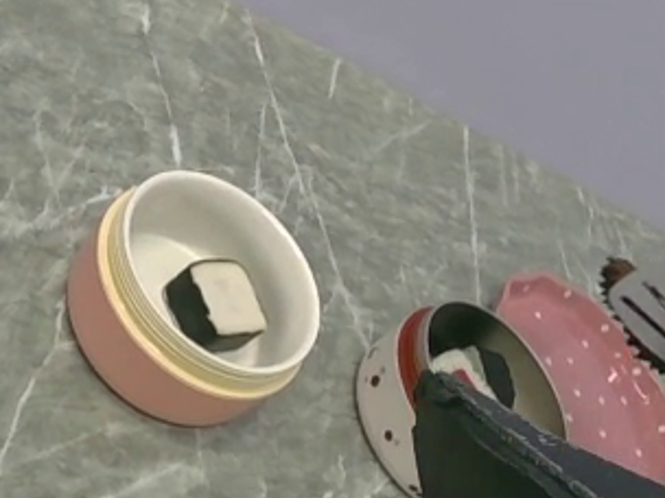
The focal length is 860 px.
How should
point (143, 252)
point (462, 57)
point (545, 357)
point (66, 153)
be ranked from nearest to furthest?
point (143, 252), point (66, 153), point (545, 357), point (462, 57)

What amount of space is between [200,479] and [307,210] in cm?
22.5

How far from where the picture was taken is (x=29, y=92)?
1.484ft

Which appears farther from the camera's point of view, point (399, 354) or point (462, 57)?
point (462, 57)

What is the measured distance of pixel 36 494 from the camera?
32.6cm

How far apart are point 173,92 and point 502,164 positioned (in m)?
0.364

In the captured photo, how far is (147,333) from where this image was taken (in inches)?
13.74

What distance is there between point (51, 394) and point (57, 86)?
0.195 metres

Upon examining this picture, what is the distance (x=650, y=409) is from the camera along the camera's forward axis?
686 millimetres

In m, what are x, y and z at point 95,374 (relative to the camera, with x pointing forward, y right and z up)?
(0.378, -0.108, -0.057)

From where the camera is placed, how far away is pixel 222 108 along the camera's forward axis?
0.563m

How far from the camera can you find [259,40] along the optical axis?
2.119ft

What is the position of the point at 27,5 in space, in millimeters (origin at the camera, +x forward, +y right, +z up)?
(492, -180, 145)

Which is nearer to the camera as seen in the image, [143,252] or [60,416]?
[60,416]

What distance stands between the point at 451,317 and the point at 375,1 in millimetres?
298

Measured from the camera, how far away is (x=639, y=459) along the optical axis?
643mm

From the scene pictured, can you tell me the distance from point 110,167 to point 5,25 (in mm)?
105

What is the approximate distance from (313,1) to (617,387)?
376 mm

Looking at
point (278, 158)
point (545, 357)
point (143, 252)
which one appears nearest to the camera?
point (143, 252)

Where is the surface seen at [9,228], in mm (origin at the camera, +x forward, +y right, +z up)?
(392, -153, 10)

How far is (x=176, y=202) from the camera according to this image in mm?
409

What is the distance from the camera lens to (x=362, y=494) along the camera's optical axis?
0.449m
